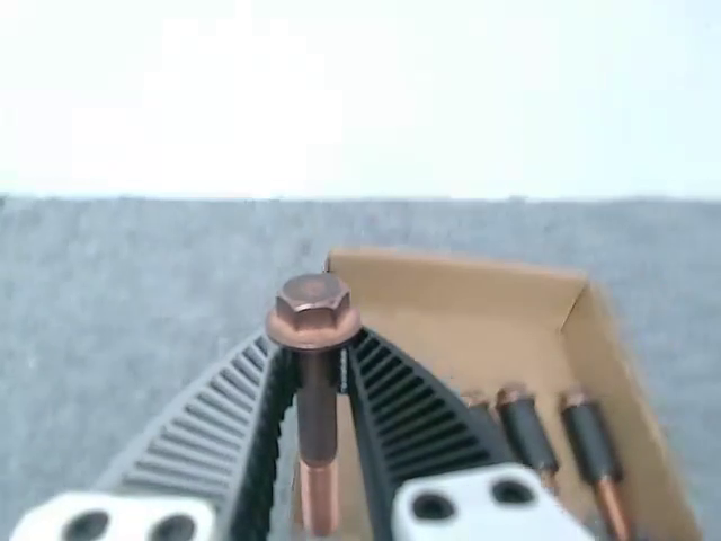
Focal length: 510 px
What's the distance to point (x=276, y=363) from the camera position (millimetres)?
109 mm

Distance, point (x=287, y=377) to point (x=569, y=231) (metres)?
0.297 m

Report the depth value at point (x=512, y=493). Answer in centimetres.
7.5 cm

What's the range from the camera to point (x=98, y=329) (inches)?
10.9 in

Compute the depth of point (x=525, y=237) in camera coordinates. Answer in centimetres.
35.1 cm

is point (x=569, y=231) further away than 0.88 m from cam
no

